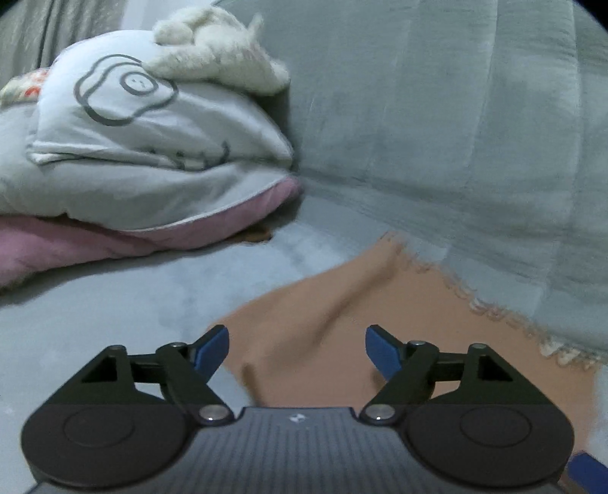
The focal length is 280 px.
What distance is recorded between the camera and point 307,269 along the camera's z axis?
32.7 cm

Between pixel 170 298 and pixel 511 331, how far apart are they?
368mm

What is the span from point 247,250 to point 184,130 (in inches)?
6.75

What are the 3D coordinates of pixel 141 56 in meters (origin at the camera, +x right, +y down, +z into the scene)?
(-0.214, -0.283, 0.267)

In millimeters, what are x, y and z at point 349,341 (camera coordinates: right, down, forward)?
(39, 59, 203)

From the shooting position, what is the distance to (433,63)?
0.290 m

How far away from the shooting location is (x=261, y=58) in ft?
1.141

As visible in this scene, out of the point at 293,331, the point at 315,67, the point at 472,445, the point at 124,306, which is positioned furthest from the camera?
the point at 315,67

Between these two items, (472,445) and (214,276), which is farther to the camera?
(214,276)

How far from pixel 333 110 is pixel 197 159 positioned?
221mm

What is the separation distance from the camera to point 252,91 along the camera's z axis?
1.304ft

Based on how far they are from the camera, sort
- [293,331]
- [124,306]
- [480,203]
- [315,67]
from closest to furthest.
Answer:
[293,331] < [124,306] < [480,203] < [315,67]

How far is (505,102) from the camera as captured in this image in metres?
0.242

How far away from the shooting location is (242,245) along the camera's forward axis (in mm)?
364

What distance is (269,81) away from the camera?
396mm

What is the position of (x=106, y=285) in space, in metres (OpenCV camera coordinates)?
(-0.204, 0.025, 0.253)

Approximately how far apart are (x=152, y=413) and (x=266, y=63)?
18.29 inches

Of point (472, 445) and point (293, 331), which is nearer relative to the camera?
point (472, 445)

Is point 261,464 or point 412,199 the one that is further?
point 412,199

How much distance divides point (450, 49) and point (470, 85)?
0.068 m

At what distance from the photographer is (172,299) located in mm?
256

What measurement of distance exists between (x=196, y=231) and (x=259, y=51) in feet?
0.948

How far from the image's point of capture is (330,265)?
0.337 m
